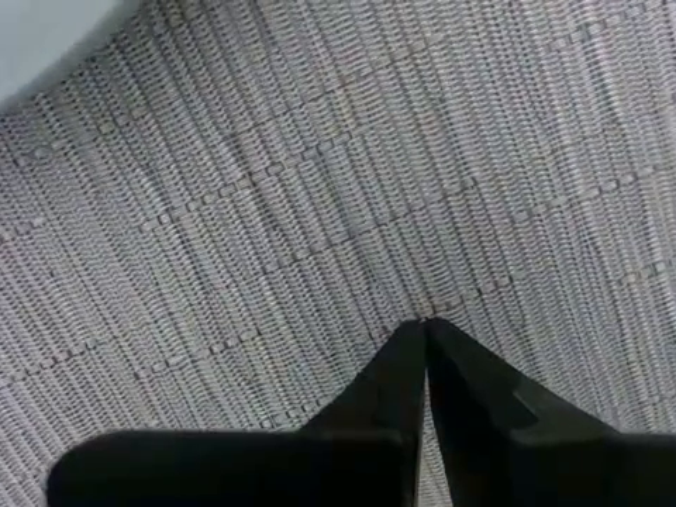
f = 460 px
Q: How far into the scene is the spot at (661, 258), counting from the camera?
A: 0.096m
Q: How far into the scene is the spot at (430, 355), counting from the camera?
A: 0.089m
Q: How far into the scene is the spot at (520, 196), counting from the camera?
A: 0.095m
Q: How far into the scene is the spot at (448, 117), counting from the camera?
A: 0.092m
Q: How far into the scene is the spot at (26, 331), counting from the camera?
A: 0.109m
Q: How far into the scene is the spot at (503, 285), counting from the camera?
A: 0.099m
Q: The spot at (596, 273) closer than 0.05m to the lens?
A: no
Q: Give me the direct distance from the spot at (448, 117) to the spot at (26, 331).
A: 0.105m
